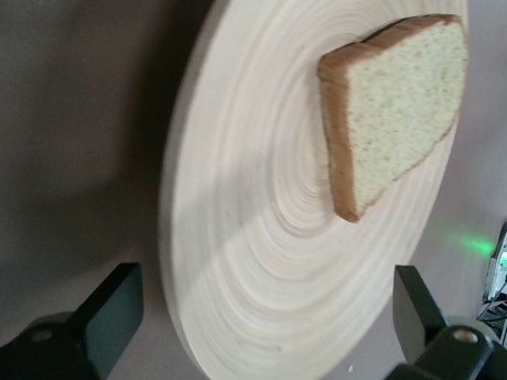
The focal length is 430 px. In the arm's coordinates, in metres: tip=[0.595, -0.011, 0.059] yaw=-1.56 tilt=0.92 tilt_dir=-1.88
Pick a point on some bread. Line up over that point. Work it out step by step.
Bread: pixel (392, 85)
Going straight down, the gripper lands at: (211, 259)
Error right in the picture ≈ 0.151 m
Error up in the picture ≈ 0.047 m
Picture right, in the arm's axes = (cos(yaw), sin(yaw)) = (cos(-1.56), sin(-1.56)) = (0.011, -1.000)
Picture up, in the arm's axes = (-sin(yaw), cos(yaw)) = (1.000, 0.011)
Move = error right × picture right + error up × picture up = 0.151 × (0.011, -1.000) + 0.047 × (1.000, 0.011) = (0.049, -0.150) m
Target = tip + move = (0.595, -0.011) + (0.049, -0.150) = (0.644, -0.161) m
Distance to move = √(0.049² + (-0.150)²) = 0.158 m
Already lined up (within 0.02 m)? 0.158 ≥ 0.02, so no
